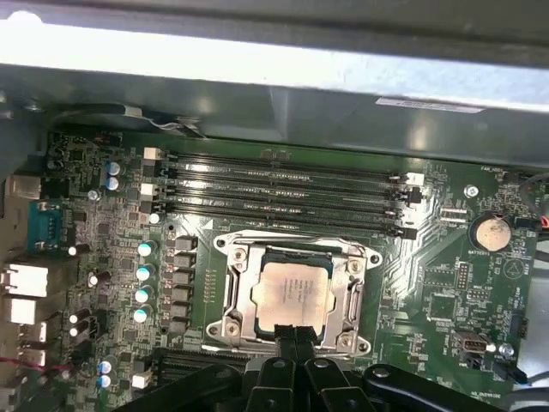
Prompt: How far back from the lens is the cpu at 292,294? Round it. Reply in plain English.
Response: The cpu at 292,294 is at a depth of 20 cm.

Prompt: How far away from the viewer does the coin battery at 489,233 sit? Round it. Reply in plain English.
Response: The coin battery at 489,233 has a depth from the camera of 20 cm.

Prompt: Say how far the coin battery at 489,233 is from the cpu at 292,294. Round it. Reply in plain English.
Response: Measured point to point, the coin battery at 489,233 and the cpu at 292,294 are 12 cm apart.

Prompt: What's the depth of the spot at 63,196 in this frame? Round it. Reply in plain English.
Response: From the viewpoint of this photo, the spot at 63,196 is 21 cm away.

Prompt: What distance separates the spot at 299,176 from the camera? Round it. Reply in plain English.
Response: The estimated depth of the spot at 299,176 from the camera is 21 cm.

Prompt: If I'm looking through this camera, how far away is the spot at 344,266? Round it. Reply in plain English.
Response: Measured from the camera, the spot at 344,266 is 20 cm away.

